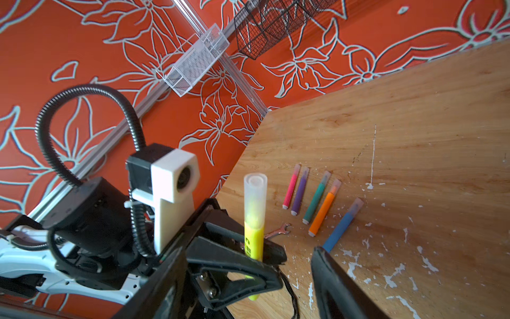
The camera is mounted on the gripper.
If this photo were cropped to just its right half, would most of the blue pen at column 358, row 203 survive the crop?
A: yes
B: no
A
If the arm was aimed at the blue pen at column 358, row 203 but stopped at the yellow pen at column 255, row 181, on which side of its target did it miss, right or left?
A: right
B: left
B
If the camera faces along -z, as in OpenGL, which would have the larger z coordinate, the yellow pen at column 255, row 181 or the blue pen at column 358, row 203?
A: the yellow pen
B: the blue pen
A
If both were identical tools, which would look smaller to this wrist camera, the blue pen at column 358, row 203 or the yellow pen at column 255, row 181?
A: the blue pen
B: the yellow pen
A
